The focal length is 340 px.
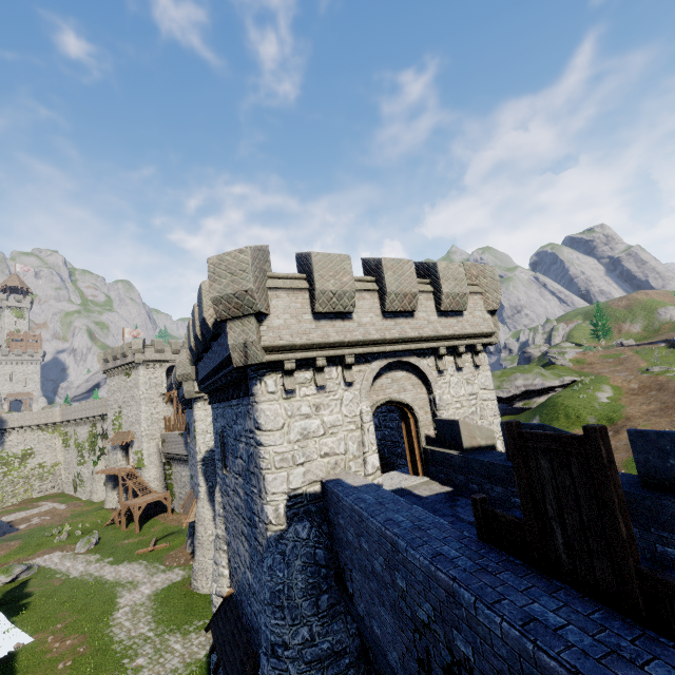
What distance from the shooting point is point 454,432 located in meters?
10.6

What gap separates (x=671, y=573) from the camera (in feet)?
16.8

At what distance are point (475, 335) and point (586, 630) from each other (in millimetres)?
11162

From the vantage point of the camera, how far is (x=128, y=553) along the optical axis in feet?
110

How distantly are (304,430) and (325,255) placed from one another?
5234 mm

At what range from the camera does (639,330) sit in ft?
235

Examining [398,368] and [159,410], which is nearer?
[398,368]

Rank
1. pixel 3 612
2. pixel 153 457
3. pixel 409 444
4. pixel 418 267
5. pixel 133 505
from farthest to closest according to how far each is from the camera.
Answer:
pixel 153 457 → pixel 133 505 → pixel 3 612 → pixel 418 267 → pixel 409 444

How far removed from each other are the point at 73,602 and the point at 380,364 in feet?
105

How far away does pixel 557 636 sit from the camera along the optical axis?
9.72ft

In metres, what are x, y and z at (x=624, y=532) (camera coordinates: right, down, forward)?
(2.57, 1.74, 3.02)

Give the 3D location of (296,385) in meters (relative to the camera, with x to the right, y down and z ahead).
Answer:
(-1.20, 1.42, 10.01)

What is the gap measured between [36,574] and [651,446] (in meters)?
46.8

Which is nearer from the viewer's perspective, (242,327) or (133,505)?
(242,327)

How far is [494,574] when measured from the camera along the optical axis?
399 cm

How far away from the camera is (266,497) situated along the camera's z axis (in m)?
9.26

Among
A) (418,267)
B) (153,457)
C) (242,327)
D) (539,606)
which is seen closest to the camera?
(539,606)

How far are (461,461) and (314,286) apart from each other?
6694 millimetres

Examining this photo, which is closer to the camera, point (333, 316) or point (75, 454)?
point (333, 316)

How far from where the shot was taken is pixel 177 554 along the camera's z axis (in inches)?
1237

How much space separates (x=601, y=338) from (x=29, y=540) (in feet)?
322

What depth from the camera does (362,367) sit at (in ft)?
36.7

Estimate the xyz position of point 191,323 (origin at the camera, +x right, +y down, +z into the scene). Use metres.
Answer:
(-6.72, -0.65, 15.52)
